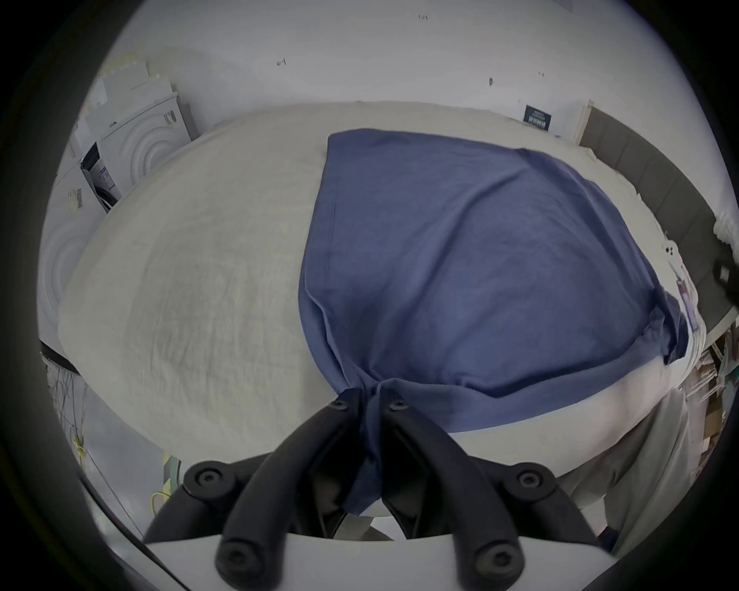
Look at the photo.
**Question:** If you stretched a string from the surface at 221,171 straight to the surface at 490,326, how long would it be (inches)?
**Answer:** 19.7 in

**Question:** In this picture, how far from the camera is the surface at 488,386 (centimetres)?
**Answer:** 12.9 cm

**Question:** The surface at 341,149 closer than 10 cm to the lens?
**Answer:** no

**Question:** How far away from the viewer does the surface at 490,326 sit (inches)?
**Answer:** 6.1 in

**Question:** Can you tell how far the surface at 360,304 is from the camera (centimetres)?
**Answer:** 16.5 cm

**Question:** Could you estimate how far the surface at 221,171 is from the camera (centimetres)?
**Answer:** 32.1 cm

